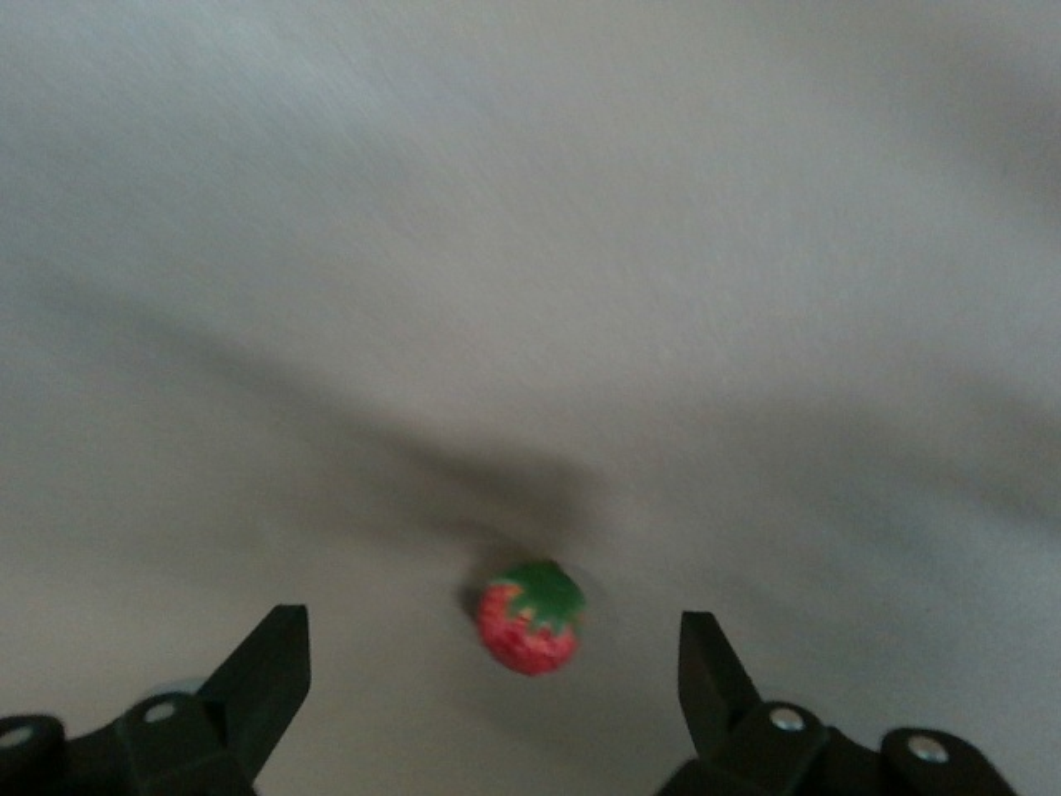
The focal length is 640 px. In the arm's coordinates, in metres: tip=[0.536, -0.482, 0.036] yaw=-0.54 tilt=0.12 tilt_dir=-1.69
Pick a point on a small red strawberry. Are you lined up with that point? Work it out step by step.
Small red strawberry: at (532, 606)
Spot straight below the gripper: (496, 606)
Gap right in the image ≈ 0.011 m
Gap up in the image ≈ 0.001 m
Image right, in the arm's axes = (cos(yaw), sin(yaw)) = (cos(-0.54), sin(-0.54)) = (0.858, -0.514)
Image up, in the arm's axes = (-sin(yaw), cos(yaw)) = (0.514, 0.858)
Move = gap right * image right + gap up * image up = 0.011 * (0.858, -0.514) + 0.001 * (0.514, 0.858) = (0.010, -0.005) m
Target = tip + move = (0.536, -0.482) + (0.010, -0.005) = (0.546, -0.487) m
Distance to move = sqrt(0.010^2 + (-0.005)^2) = 0.011 m
Lined up (within 0.02 m)? 0.011 < 0.02, so yes
